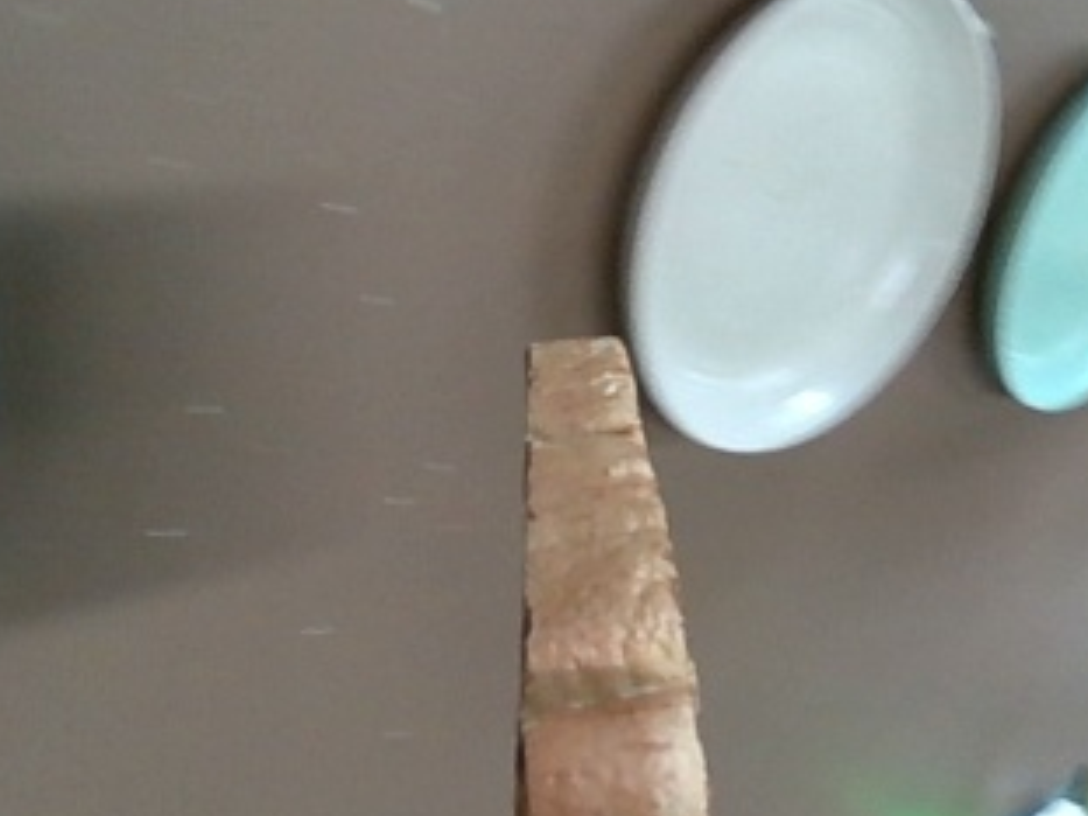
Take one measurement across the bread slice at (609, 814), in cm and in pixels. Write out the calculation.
Real size ≈ 1.7 cm
Edge pixels: (516, 814), (708, 814)
Size in pixels = 708 − 516 = 192 px
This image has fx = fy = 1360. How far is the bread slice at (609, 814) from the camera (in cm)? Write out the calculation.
Depth = focal length × real size ÷ size in pixels = 1360 × 1.7 ÷ 192 = 12.0 cm
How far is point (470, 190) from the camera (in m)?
0.43
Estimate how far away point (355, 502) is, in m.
0.46
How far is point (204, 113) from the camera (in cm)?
36.0
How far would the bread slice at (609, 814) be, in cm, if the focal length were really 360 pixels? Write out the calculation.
Depth = focal length × real size ÷ size in pixels = 360 × 1.7 ÷ 192 = 3.2 cm
